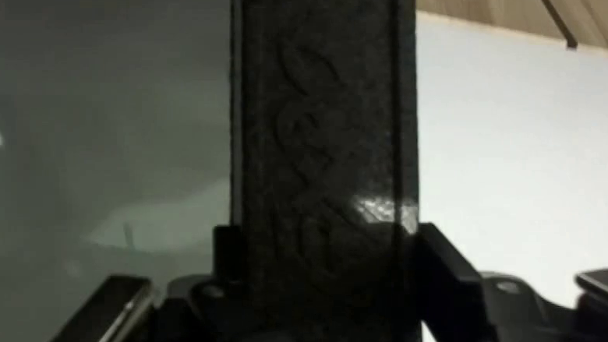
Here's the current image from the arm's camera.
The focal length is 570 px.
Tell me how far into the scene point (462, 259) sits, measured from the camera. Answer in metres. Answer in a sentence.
It's roughly 0.146 m from the lens.
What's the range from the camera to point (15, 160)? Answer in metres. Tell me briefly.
Looks like 0.322 m.
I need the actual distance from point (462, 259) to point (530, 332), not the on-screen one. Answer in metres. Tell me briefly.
Somewhere around 0.040 m.
